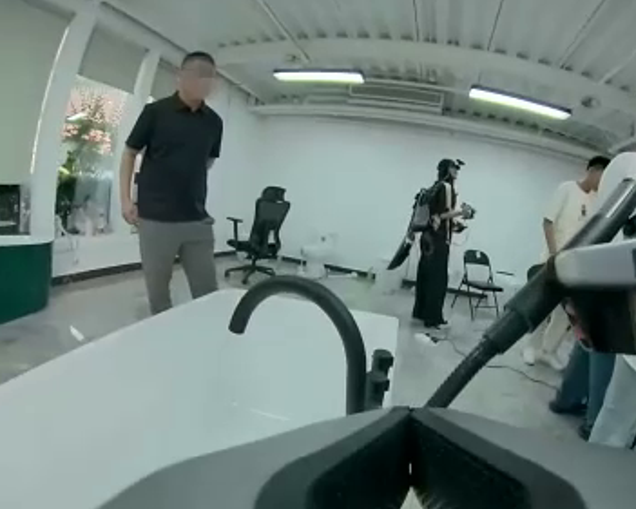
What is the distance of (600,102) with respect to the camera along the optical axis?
153.4 centimetres

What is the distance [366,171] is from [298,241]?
1.578 metres

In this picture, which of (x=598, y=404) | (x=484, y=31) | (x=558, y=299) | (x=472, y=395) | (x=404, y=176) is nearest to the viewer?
(x=558, y=299)

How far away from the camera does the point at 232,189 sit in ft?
14.446

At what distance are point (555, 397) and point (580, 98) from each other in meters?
3.020

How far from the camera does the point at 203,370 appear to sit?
0.926 metres

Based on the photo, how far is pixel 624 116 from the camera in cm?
168.3

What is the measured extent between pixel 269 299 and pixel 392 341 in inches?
21.67

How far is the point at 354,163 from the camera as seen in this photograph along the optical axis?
412.3 centimetres

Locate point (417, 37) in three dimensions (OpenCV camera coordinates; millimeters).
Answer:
(831, -2191, 2210)

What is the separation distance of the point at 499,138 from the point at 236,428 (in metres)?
4.248

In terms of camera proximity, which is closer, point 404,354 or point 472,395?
point 472,395

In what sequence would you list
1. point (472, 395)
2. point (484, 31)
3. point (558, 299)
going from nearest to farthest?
point (558, 299) → point (472, 395) → point (484, 31)

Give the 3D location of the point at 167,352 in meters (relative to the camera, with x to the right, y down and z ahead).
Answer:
(-0.480, 0.290, 0.821)

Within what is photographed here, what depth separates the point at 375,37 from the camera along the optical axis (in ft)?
7.996

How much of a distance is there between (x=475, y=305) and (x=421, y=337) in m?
1.643

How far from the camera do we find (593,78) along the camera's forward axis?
5.169 feet

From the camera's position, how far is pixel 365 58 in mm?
2901

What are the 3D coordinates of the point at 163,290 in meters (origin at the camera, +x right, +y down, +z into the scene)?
(-0.887, 0.192, 1.552)

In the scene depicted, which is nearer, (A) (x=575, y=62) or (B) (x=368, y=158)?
(A) (x=575, y=62)

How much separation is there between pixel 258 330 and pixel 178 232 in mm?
796

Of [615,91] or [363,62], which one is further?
[363,62]

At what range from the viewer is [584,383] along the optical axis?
0.962m
